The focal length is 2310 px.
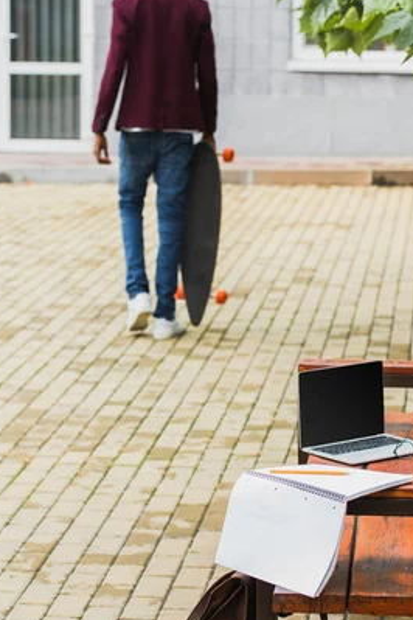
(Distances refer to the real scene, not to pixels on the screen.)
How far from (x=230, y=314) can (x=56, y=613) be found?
22.5 ft

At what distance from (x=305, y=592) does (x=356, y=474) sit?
46 cm

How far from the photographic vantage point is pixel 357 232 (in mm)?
18877

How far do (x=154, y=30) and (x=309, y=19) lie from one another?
2209 mm

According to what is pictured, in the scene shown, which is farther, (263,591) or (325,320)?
(325,320)

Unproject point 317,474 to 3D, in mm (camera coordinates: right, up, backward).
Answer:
(288, -427, -6002)

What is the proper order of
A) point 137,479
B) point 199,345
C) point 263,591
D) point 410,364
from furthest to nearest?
point 199,345, point 137,479, point 410,364, point 263,591

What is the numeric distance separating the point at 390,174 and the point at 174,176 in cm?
1044

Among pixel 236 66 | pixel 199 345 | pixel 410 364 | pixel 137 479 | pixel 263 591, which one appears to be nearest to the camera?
pixel 263 591

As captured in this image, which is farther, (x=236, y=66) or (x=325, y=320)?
(x=236, y=66)

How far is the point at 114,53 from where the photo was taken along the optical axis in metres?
12.7

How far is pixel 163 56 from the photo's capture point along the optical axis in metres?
12.8

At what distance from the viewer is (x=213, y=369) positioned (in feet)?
39.6

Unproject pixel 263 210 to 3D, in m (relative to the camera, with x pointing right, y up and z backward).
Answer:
(0.51, 0.89, -20.77)

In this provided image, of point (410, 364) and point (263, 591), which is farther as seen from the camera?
point (410, 364)

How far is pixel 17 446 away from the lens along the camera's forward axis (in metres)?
10.0

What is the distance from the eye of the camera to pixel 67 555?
26.5ft

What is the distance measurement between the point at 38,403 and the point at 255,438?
1.41 metres

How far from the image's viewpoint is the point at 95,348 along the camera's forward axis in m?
12.8

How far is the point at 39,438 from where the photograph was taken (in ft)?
33.5

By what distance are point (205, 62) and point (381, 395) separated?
6220 millimetres

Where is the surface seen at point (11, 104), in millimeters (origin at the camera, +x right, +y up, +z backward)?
(-2187, 2300, -25975)

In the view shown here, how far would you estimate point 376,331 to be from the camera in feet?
43.6
